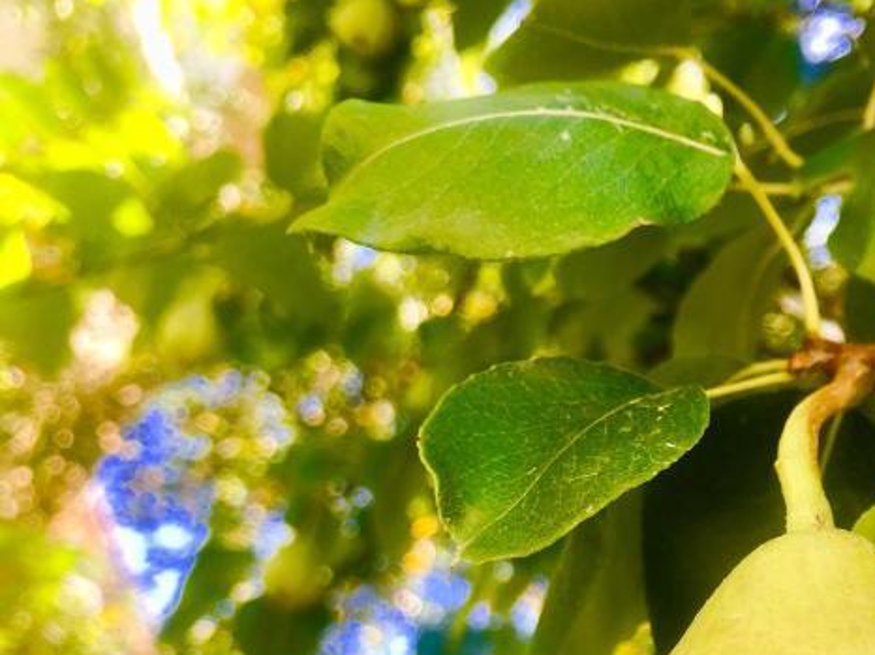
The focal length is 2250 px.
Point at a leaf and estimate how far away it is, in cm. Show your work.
Position in the image: (519, 169)
Endpoints: (301, 218), (733, 154)
Span in the image = √((733 - 301)² + (218 - 154)²) = 437 px
True span ≈ 6.4 cm
Distance = focal length × true span / span in the image = 2250 × 6.4 / 437 = 33.0 cm
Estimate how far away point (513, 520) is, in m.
0.30
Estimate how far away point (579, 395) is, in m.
0.33
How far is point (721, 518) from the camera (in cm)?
37.4
